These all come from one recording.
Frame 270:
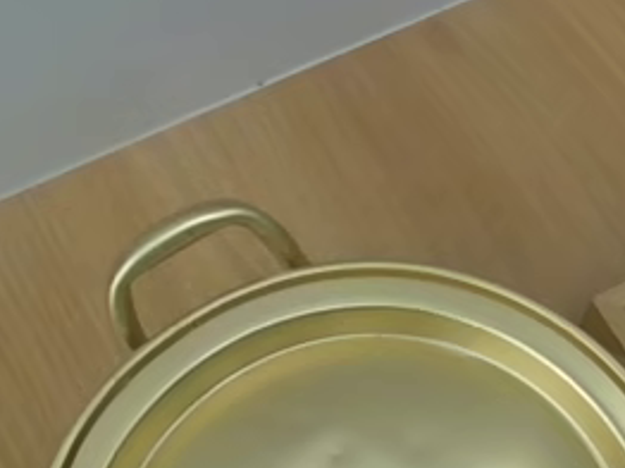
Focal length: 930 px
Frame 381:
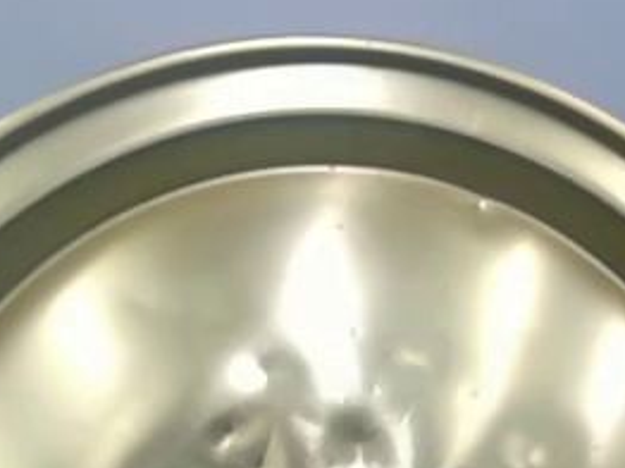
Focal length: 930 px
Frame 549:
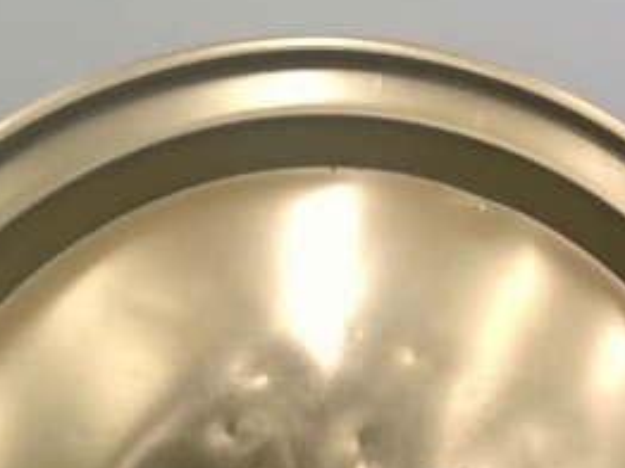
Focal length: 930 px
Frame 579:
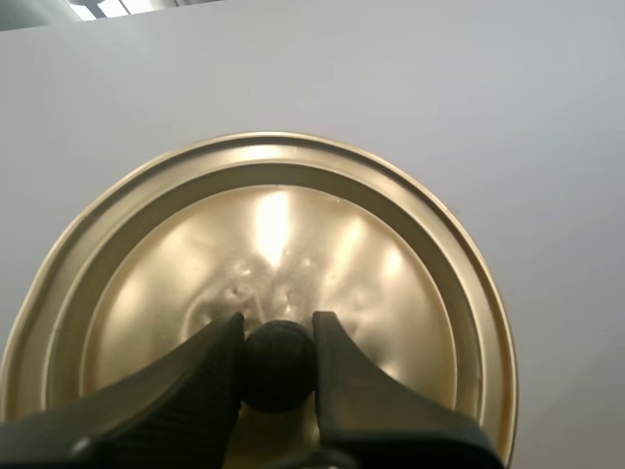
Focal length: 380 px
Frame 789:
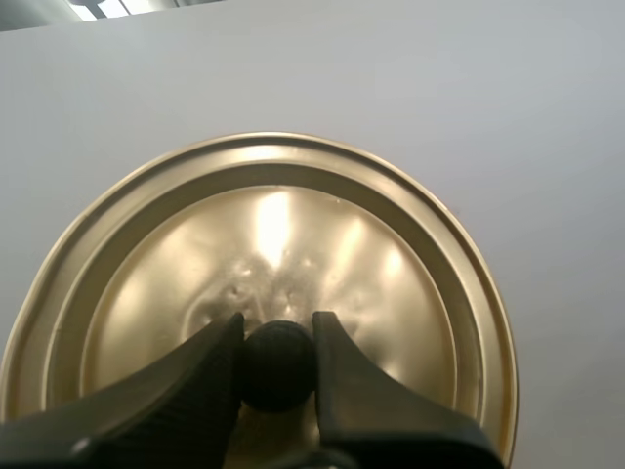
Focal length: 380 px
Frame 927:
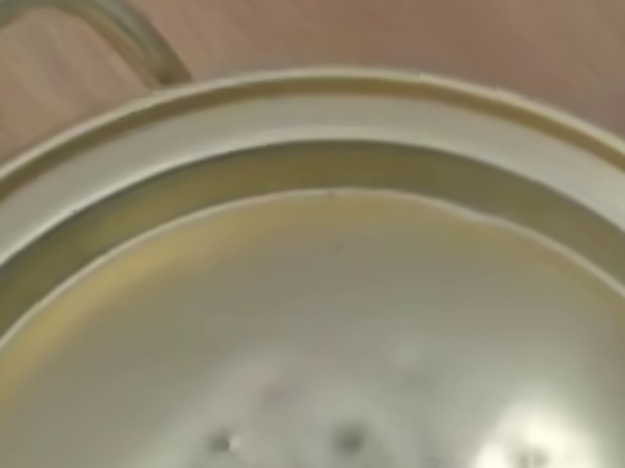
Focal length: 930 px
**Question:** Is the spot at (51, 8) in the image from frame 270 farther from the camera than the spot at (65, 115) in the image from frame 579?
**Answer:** no

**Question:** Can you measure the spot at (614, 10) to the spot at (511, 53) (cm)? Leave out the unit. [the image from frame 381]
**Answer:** 3.8

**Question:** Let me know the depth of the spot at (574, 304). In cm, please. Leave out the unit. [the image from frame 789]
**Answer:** 42.2

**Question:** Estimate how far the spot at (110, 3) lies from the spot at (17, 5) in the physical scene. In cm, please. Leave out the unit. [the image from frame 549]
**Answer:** 3.8

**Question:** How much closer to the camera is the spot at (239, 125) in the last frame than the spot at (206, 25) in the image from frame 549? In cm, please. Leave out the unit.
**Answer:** 24.7

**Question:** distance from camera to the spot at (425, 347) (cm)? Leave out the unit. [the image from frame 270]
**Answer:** 25.1

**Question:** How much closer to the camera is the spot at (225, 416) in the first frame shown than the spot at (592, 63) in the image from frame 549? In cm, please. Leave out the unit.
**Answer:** 14.2

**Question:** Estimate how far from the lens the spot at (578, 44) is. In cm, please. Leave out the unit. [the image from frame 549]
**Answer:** 39.0

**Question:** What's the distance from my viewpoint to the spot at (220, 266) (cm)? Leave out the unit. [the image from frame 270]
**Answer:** 34.8

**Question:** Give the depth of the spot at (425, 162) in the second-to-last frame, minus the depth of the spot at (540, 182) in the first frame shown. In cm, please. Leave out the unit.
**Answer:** 5.5

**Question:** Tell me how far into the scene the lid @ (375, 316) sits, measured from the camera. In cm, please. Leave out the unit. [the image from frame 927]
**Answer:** 14.2

